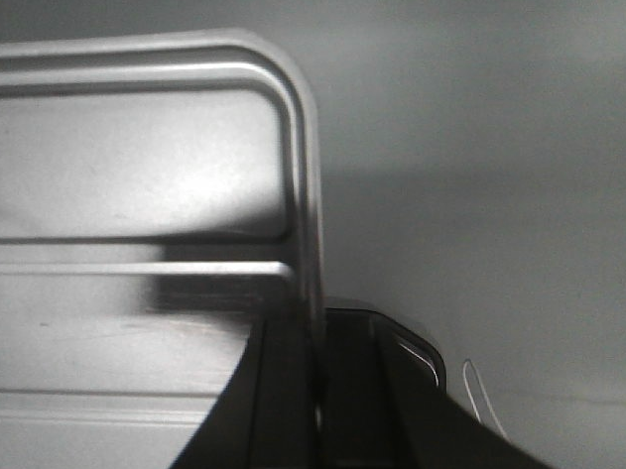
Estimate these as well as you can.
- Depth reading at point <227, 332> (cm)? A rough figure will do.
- 14 centimeters
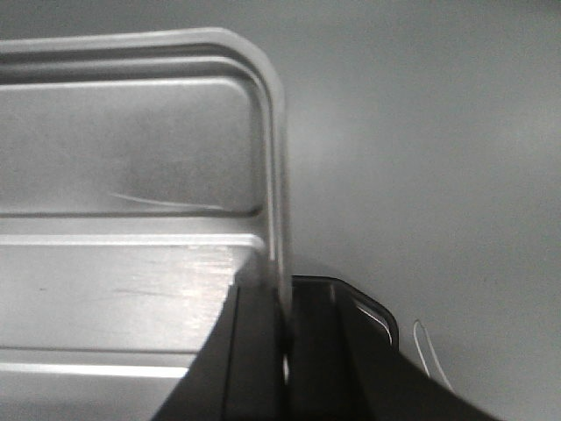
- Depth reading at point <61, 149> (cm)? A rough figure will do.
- 15 centimeters
